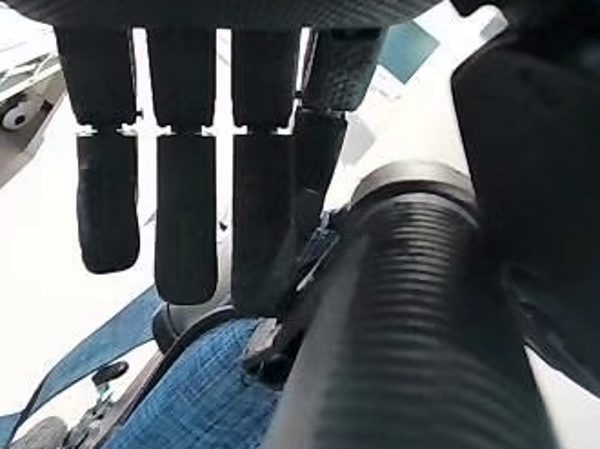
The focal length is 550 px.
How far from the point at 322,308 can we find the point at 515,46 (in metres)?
0.043

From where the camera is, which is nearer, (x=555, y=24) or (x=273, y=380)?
(x=555, y=24)

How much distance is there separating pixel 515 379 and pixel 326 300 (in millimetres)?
28

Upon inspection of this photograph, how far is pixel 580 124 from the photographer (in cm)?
6.6

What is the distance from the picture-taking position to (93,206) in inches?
4.99

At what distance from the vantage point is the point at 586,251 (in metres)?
0.076

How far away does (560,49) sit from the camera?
0.212 ft

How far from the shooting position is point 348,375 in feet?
0.211

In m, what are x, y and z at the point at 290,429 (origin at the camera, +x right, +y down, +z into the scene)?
(-0.001, 0.023, 0.063)

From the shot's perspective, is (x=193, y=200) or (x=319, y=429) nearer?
(x=319, y=429)

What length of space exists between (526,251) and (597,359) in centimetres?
1.9

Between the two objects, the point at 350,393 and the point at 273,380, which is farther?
the point at 273,380

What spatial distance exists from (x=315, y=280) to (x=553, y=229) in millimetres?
51

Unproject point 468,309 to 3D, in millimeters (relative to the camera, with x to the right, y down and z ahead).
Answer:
(22, 11, 74)

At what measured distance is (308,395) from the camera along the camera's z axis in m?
0.066

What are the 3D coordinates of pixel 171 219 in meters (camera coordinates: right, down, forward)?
(-0.029, -0.001, 0.123)

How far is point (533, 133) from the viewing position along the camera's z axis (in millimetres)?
72

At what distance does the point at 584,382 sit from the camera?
9.2cm

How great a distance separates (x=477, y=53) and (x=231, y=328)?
0.461ft

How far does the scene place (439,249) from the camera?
87mm
